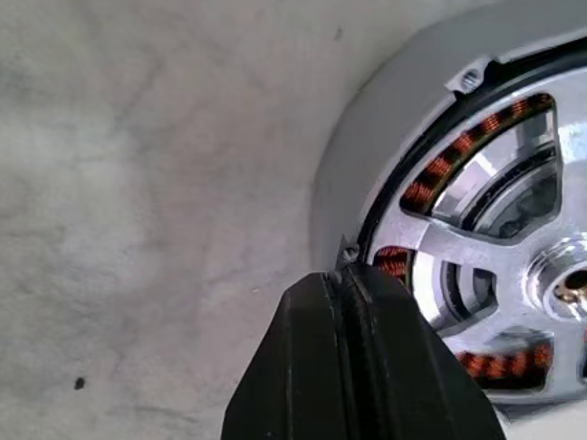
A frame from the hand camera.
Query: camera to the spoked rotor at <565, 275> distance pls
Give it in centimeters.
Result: 11.0
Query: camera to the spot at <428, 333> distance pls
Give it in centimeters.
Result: 7.3
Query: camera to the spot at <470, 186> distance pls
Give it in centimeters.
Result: 10.7
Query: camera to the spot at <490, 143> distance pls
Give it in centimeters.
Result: 10.2
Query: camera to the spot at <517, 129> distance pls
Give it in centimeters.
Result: 10.1
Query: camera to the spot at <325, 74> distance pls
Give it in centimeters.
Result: 11.2
